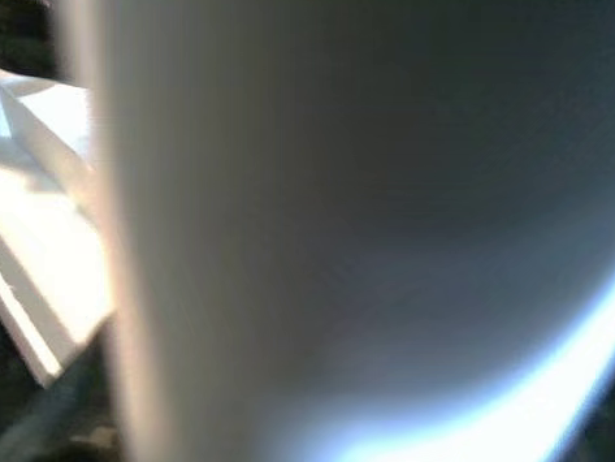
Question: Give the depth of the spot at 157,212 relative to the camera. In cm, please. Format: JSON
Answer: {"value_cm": 6.3}

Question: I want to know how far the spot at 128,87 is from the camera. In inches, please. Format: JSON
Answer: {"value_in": 2.5}

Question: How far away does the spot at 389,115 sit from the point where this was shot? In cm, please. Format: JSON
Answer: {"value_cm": 4.8}

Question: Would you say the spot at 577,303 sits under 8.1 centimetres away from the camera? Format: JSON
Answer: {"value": true}

